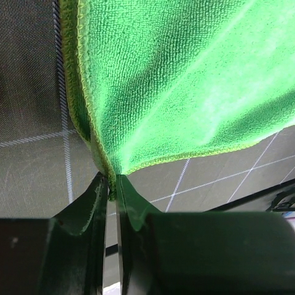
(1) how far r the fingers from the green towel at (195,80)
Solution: 7.6 cm.
